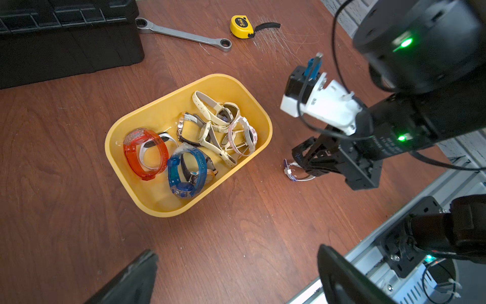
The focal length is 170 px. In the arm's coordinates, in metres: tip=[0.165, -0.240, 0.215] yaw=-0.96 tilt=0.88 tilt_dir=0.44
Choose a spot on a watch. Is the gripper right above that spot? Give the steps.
Watch: pixel (186, 189)
Where the gripper would land: (215, 237)
Offset right in the image ≈ -0.050 m
Offset up in the image ≈ 0.066 m
Image right, in the arm's axes = (cos(yaw), sin(yaw)) = (cos(-0.96), sin(-0.96)) = (0.574, -0.819)
Image up, in the arm's axes = (-sin(yaw), cos(yaw)) = (0.819, 0.574)
Move = offset right × image right + offset up × image up = -0.050 × (0.574, -0.819) + 0.066 × (0.819, 0.574) = (0.025, 0.079) m
Target = tip + move = (0.165, -0.240) + (0.025, 0.079) = (0.190, -0.161) m
Distance to move = √(0.025² + 0.079²) = 0.083 m
Lined up (within 0.02 m)? 0.083 ≥ 0.02, so no
